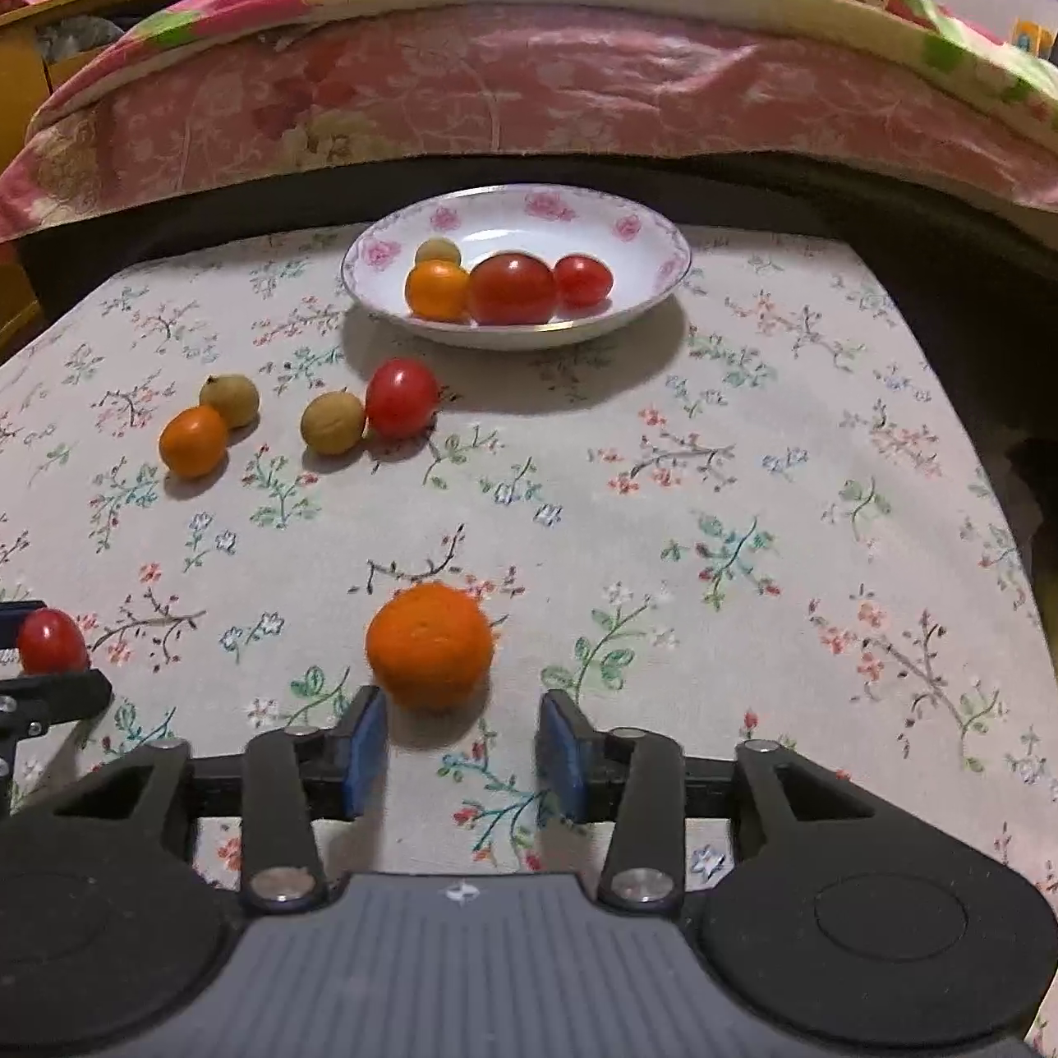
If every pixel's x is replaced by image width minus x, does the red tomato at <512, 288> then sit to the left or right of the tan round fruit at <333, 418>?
left
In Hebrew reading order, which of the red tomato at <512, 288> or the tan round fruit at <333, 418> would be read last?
the tan round fruit
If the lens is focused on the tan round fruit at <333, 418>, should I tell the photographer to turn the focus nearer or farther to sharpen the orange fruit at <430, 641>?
nearer
